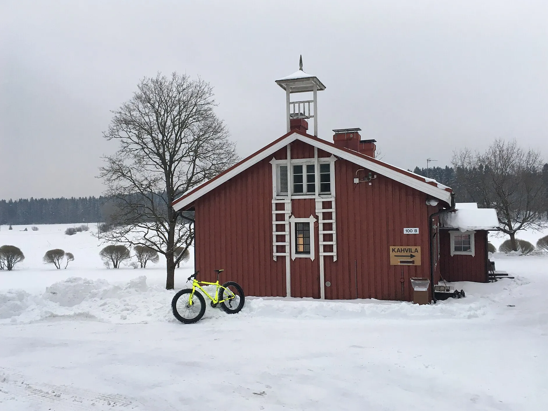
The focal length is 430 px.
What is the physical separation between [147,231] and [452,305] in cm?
1523

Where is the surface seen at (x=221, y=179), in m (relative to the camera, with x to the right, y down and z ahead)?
(-1.66, -0.83, 13.76)

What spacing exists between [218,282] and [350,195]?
15.5 feet

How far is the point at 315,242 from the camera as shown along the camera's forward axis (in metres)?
13.2

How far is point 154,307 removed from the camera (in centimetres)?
1187

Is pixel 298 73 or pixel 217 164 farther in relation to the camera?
pixel 217 164

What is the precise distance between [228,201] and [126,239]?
7901 mm

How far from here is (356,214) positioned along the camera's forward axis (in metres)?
12.8

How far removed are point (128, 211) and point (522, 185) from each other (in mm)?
30853

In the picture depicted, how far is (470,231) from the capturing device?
16531mm

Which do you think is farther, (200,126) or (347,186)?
(200,126)

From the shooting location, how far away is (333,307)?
1119 cm

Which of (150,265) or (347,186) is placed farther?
(150,265)

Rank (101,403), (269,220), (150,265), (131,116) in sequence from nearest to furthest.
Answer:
(101,403)
(269,220)
(131,116)
(150,265)

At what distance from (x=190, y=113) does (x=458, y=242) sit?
1299 centimetres

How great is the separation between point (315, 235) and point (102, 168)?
11.7 m

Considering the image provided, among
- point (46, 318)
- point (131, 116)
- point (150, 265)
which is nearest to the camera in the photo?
point (46, 318)

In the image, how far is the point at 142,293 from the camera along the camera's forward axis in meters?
13.0

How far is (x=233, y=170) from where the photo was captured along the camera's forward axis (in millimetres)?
13656

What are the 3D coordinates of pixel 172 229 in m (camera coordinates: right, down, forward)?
(-4.69, 1.11, 20.16)

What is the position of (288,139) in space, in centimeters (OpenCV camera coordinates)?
(44, -200, 1315)

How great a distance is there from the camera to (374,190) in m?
12.7

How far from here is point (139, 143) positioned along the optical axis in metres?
20.0
